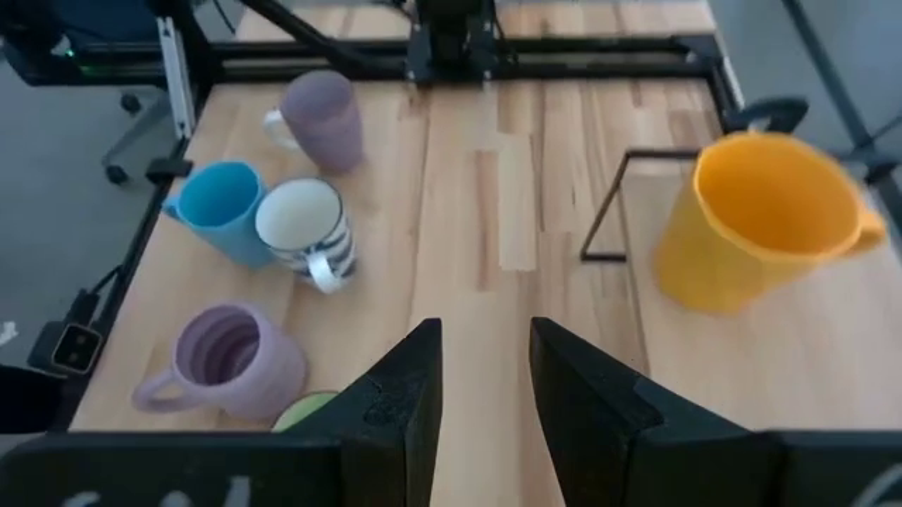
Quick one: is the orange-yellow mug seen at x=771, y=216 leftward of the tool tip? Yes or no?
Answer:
no
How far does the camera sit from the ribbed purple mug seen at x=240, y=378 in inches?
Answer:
approx. 14.2 inches
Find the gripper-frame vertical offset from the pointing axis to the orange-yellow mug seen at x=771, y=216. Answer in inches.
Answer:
down by 1.0 inches
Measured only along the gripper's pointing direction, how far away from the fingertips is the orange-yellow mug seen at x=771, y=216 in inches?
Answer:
approx. 7.6 inches
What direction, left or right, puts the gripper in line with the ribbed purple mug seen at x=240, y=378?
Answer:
left
